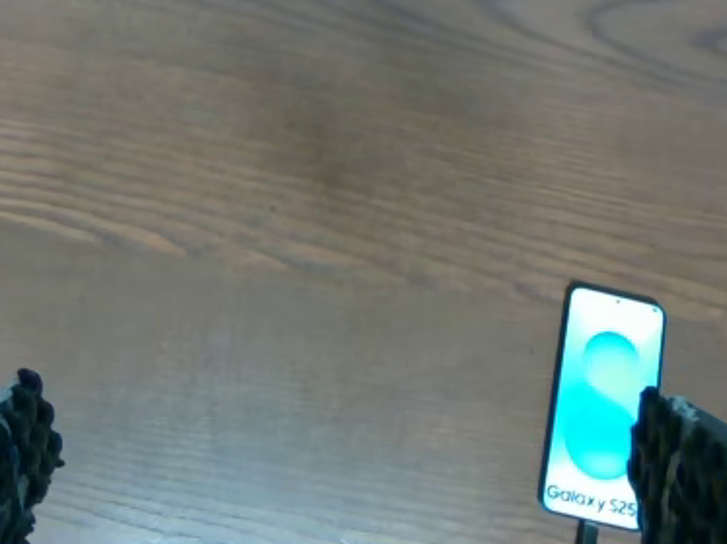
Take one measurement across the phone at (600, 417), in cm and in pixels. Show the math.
Real size ≈ 15.8 cm
Edges: (586, 519), (619, 293)
Size in the image = √((619 − 586)² + (519 − 293)²) = 228 px
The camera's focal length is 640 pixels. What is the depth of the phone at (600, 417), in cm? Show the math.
Distance from the camera = focal length × real size / size in the image = 640 × 15.8 / 228 = 44.4 cm
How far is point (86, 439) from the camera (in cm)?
41.1
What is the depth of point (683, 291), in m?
0.483
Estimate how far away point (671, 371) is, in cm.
46.5
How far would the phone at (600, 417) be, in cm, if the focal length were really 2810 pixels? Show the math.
Distance from the camera = focal length × real size / size in the image = 2810 × 15.8 / 228 = 194.7 cm
